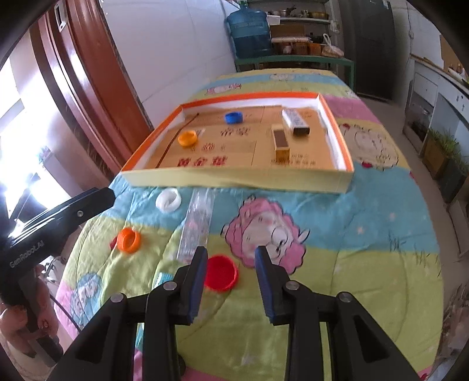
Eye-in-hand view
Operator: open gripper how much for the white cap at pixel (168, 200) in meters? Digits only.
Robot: 0.031
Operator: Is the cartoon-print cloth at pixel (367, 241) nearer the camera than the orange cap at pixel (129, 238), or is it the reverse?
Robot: cartoon-print cloth
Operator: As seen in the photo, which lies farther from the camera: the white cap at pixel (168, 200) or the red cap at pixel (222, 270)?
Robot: white cap
